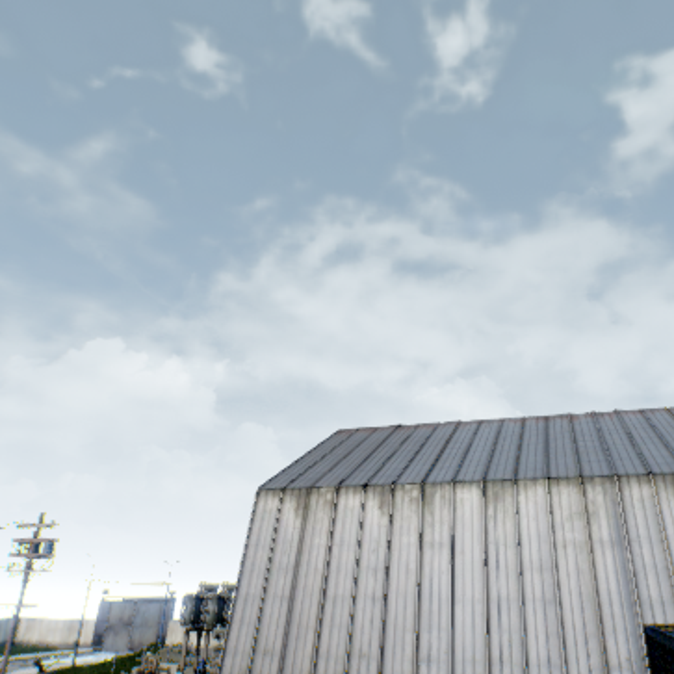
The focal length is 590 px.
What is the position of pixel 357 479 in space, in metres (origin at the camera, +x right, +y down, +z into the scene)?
(1.18, 7.30, 30.55)

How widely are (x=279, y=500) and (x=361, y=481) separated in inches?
167

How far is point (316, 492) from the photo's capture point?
3019 centimetres

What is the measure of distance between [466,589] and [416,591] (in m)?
2.13

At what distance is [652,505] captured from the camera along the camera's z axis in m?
24.2

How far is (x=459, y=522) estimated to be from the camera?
26.8m

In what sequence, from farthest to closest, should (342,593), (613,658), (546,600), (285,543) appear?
(285,543), (342,593), (546,600), (613,658)

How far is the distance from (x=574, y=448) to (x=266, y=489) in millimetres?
15993

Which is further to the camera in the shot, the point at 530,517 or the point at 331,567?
the point at 331,567

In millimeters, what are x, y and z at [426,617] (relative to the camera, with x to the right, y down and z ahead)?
(3821, 11684, 25042)

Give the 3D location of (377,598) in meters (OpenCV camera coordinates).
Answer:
(1.89, 11.34, 26.18)

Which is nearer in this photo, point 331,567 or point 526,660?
point 526,660

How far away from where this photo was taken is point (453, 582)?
25.4 m

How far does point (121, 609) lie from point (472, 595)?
70.8 metres

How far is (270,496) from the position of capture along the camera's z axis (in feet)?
102

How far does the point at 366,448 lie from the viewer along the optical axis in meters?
36.8

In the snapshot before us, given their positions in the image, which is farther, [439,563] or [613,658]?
[439,563]

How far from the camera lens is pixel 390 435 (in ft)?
129

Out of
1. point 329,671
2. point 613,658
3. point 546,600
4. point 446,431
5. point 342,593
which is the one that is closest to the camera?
point 613,658

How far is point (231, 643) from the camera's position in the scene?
27.4 meters

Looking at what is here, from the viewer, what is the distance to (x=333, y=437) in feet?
136

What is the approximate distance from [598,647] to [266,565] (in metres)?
14.8

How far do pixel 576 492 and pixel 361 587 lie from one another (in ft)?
33.9
